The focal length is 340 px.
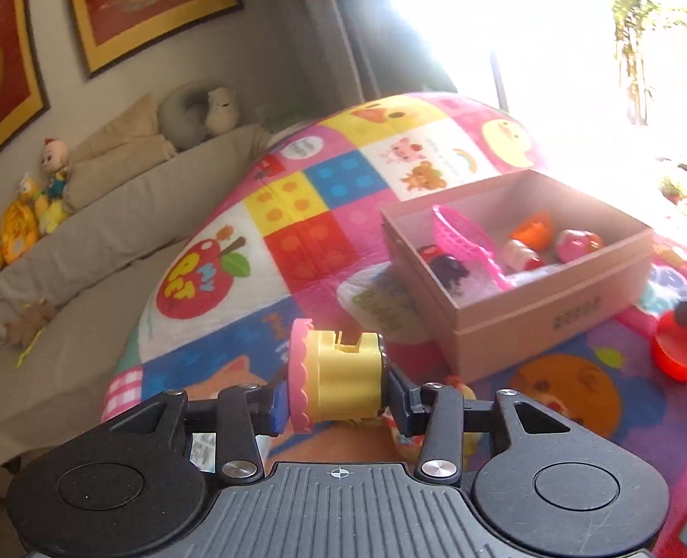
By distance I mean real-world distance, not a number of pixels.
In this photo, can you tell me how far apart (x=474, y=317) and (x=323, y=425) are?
0.129 meters

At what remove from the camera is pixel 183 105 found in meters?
1.041

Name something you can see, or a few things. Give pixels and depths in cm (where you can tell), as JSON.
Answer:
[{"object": "pink frill", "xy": [300, 376], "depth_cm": 11.9}, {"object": "beige sofa", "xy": [88, 243], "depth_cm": 98.6}, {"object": "pink net scoop", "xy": [464, 243]}, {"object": "pink cardboard box", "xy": [541, 307], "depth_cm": 19.4}]

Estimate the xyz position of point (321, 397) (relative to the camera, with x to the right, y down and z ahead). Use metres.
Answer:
(-0.008, 0.044, 0.120)

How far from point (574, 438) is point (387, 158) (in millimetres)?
510

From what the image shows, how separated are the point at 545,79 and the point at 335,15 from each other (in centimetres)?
219.4

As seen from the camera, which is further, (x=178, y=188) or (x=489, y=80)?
(x=489, y=80)

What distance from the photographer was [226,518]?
45 millimetres

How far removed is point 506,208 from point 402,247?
17.2 centimetres

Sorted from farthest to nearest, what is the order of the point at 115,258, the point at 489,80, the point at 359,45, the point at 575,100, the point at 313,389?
the point at 489,80
the point at 575,100
the point at 115,258
the point at 359,45
the point at 313,389

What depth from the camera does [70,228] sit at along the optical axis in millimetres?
951

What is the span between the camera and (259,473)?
2.34 inches

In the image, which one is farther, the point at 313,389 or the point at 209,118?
the point at 209,118

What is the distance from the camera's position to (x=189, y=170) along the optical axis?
1.039m

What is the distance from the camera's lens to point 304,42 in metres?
0.866

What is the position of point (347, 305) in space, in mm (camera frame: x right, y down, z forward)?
(4, 27, 345)

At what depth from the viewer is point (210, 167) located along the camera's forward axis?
3.456 feet

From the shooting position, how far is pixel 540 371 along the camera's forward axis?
0.206 meters
